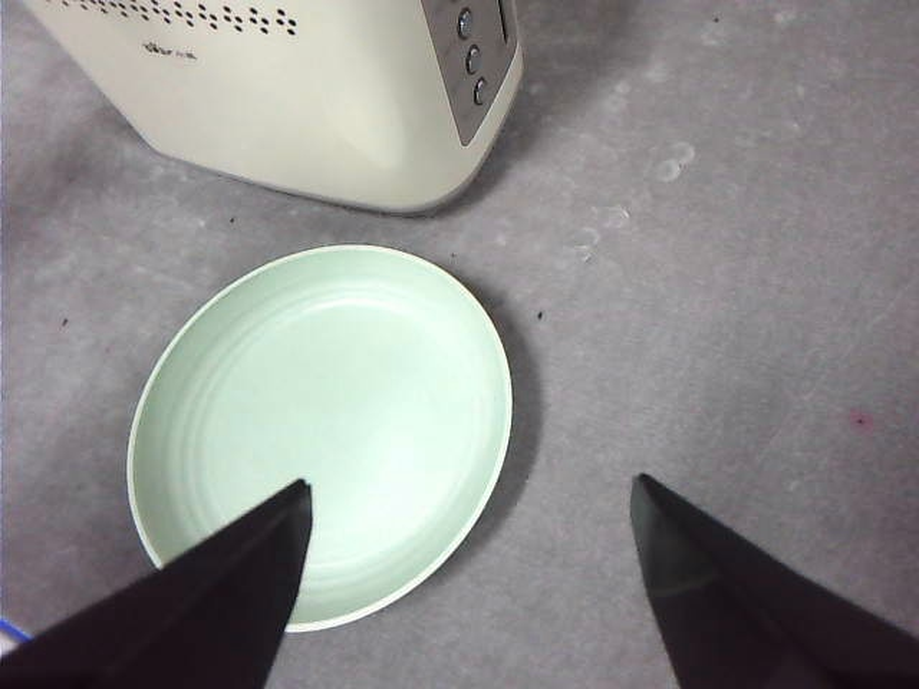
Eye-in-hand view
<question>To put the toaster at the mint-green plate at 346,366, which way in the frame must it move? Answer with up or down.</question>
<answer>down</answer>
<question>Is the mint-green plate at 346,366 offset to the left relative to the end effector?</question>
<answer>yep</answer>
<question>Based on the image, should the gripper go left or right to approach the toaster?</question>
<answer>left</answer>
